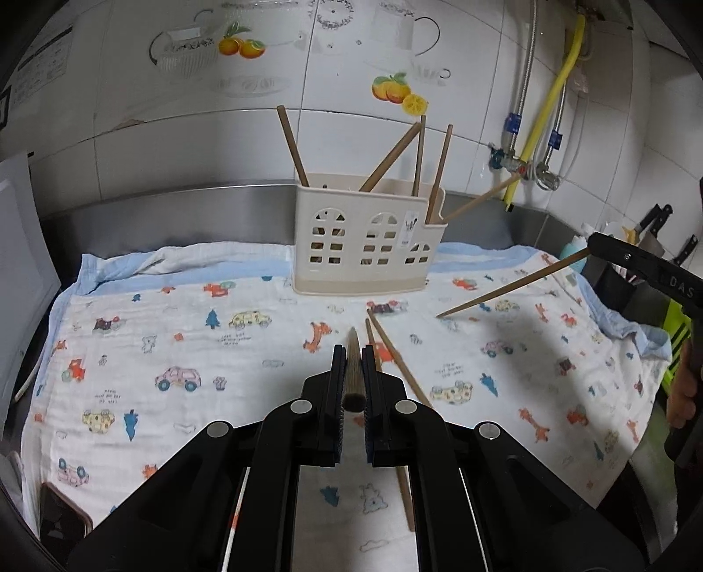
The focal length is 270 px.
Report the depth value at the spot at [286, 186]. Close to 14.1 inches.
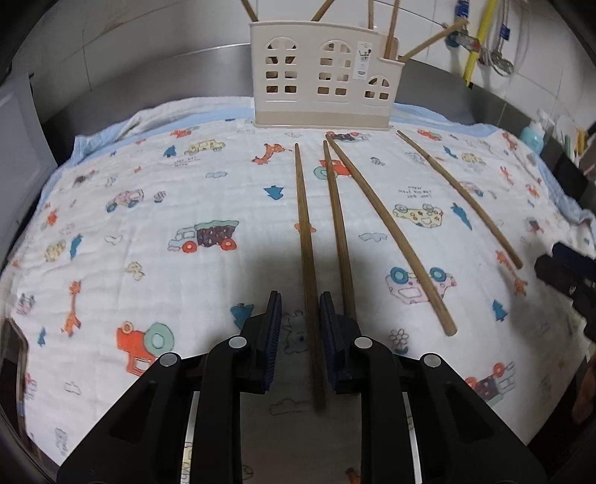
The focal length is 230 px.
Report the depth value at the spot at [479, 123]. Close to 15.9 inches.
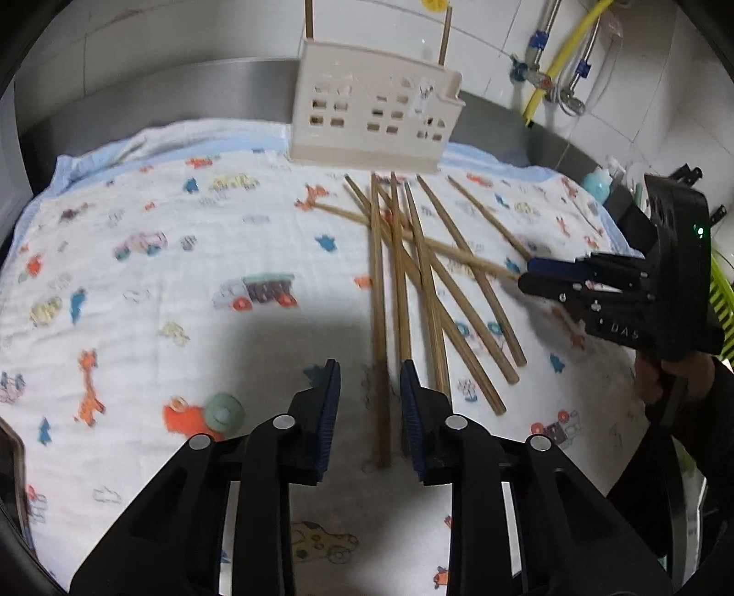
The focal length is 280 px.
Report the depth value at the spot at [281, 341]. Close to 6.1 inches.
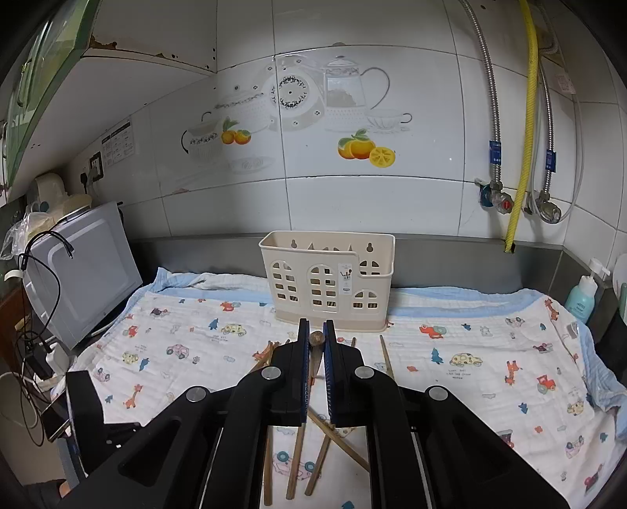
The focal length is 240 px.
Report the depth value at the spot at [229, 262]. Close to 20.1 inches.
